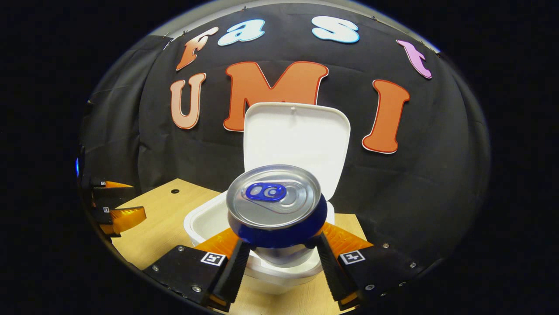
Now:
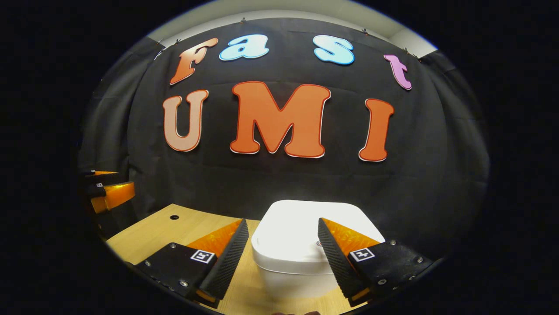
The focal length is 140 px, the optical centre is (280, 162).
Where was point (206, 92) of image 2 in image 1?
[204, 74]
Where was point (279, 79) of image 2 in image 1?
[271, 58]
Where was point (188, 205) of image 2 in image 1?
[190, 179]
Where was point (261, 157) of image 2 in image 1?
hidden
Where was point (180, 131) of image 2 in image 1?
[183, 110]
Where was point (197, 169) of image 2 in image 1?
[197, 146]
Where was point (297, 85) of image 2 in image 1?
[290, 62]
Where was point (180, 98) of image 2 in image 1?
[183, 81]
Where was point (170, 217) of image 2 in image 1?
[171, 191]
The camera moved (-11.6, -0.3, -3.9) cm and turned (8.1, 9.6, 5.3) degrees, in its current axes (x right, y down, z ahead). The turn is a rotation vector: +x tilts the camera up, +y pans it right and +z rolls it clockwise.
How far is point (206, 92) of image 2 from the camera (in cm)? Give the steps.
Same point in image 1: (204, 74)
Lens distortion: too large to triangulate
Estimated depth ≈ 43.9 cm
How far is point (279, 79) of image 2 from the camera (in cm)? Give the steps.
Same point in image 1: (271, 58)
Lens distortion: too large to triangulate
Estimated depth ≈ 42.0 cm
